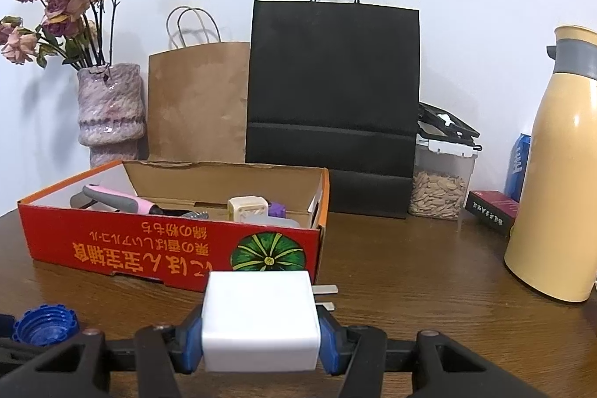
Does the white block at pixel (x=259, y=318) stretch wider than 3 centimeters? Write 1 for yes and 0 for no.

1

Which of these two is further from the camera: the box at pixel (x=176, y=251), the blue cap?

The box

Looking at this photo, what's the depth of the white block at pixel (x=259, y=318), in centimetres?

12 centimeters

